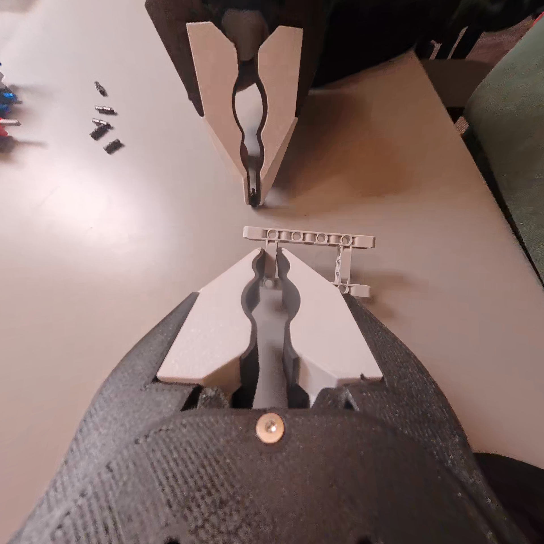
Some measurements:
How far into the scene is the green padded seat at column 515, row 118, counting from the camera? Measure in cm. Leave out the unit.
16.9

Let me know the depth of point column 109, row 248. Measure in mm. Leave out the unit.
181

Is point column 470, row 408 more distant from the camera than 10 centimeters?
yes

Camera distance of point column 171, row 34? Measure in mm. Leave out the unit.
121

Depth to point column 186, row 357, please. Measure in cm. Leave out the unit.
7.0

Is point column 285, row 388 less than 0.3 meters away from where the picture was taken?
yes

